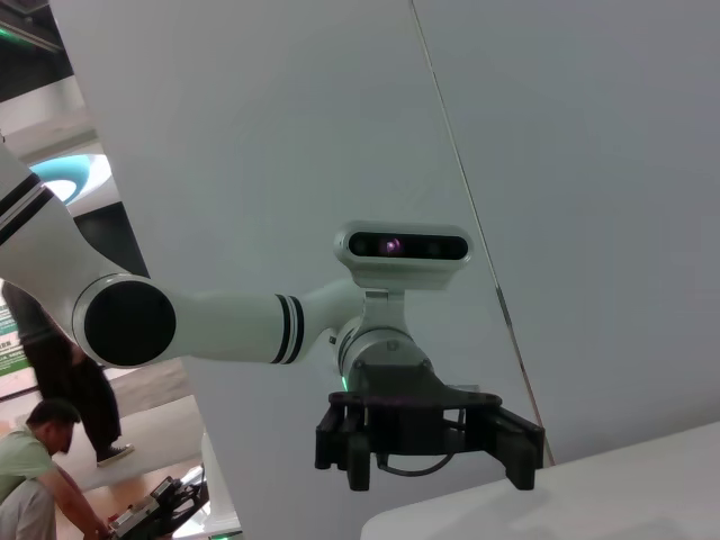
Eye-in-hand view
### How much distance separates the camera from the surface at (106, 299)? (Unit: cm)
44.9 cm.

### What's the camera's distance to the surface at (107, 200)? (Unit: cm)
424.4 cm.

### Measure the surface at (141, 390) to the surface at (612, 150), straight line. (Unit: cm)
448.3 cm.

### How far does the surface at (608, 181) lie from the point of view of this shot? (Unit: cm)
72.7 cm.

